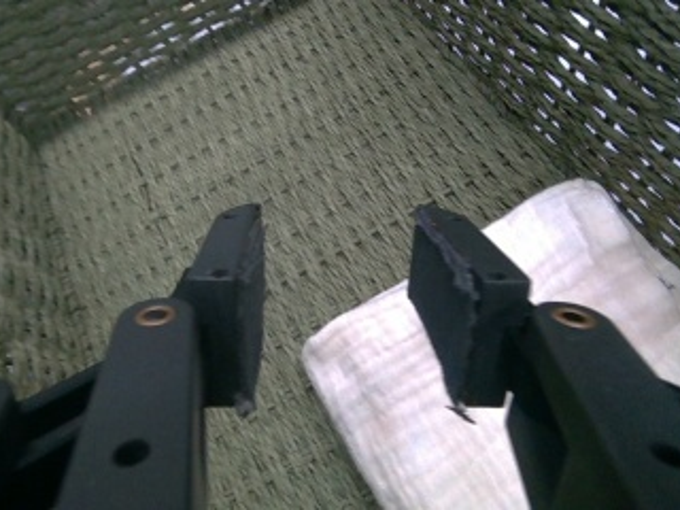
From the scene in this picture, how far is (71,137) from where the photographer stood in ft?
0.907

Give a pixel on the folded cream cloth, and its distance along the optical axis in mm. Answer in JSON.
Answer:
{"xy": [477, 453], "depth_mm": 163}

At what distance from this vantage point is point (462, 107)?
24.7cm

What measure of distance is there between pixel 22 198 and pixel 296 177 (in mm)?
147

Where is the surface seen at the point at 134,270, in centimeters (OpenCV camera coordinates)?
(-10.8, 0.8, 23.4)

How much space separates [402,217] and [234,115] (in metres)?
0.119

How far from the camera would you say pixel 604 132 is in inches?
7.44

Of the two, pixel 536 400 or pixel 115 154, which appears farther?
pixel 115 154

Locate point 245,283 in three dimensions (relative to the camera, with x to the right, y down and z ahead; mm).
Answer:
(-17, 5, 82)

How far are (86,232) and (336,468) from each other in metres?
0.183

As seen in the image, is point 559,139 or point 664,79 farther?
point 559,139

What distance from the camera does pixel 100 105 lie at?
28.3cm

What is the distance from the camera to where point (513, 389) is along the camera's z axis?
0.080 metres

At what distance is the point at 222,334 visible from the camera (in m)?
0.079

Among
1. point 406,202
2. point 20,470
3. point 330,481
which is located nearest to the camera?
point 20,470

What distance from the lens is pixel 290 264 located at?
8.80 inches

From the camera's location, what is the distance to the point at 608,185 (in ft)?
0.661
